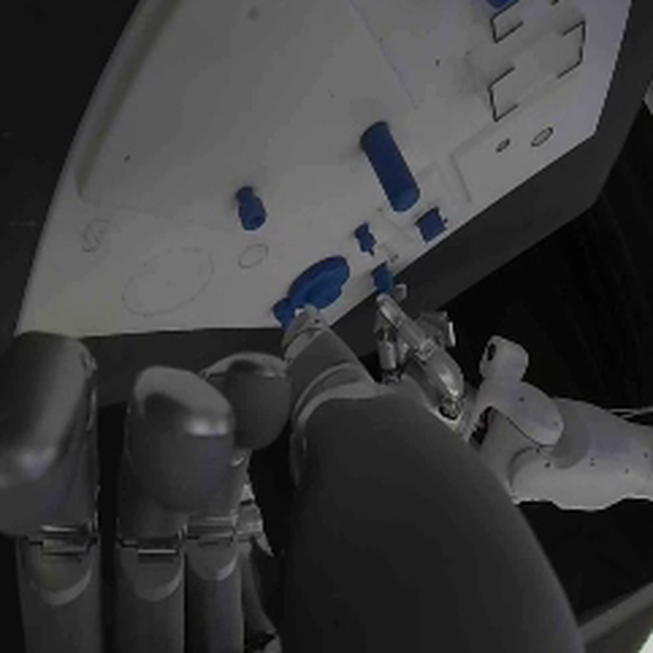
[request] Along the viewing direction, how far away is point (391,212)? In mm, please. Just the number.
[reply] 294
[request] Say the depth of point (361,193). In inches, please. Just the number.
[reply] 10.4
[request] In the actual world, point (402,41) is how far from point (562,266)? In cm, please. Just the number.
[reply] 162.9
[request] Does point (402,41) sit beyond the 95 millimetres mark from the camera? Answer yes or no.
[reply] yes
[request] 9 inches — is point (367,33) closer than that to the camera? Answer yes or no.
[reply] yes
